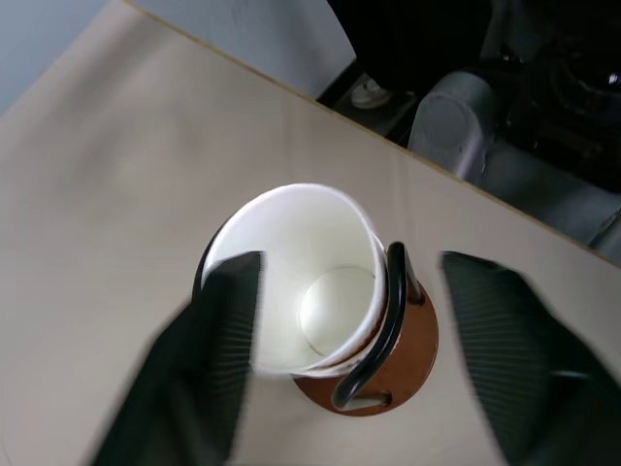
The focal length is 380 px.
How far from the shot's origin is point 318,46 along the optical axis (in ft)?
2.95

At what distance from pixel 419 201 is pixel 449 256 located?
175mm

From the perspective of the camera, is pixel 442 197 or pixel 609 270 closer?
pixel 609 270

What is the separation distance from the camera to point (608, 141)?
0.32 m

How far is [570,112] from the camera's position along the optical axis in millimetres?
316

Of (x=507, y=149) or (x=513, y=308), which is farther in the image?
(x=507, y=149)

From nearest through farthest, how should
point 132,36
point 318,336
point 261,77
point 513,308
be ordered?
point 513,308
point 318,336
point 261,77
point 132,36

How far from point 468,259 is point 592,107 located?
301 mm

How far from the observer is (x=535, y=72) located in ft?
1.05

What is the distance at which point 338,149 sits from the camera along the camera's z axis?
1.002 feet

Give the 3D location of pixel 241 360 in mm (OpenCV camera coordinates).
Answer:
(-15, 26, 80)

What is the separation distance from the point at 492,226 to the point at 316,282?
0.12 meters

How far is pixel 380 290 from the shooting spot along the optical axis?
5.78 inches

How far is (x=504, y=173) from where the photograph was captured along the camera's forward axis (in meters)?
0.40

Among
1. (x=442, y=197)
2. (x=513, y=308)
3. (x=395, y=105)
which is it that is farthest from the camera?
(x=395, y=105)

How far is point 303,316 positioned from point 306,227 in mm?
62

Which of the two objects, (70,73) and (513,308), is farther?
(70,73)

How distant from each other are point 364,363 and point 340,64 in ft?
3.10

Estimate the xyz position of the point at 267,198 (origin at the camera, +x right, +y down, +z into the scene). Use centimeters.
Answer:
(-1.8, -1.5, 15.8)

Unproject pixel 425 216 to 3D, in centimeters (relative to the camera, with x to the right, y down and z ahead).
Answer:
(7.9, -1.3, 26.5)

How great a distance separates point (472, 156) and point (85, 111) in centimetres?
42.6

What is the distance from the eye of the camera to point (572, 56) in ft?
0.93

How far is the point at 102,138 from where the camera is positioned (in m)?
0.40
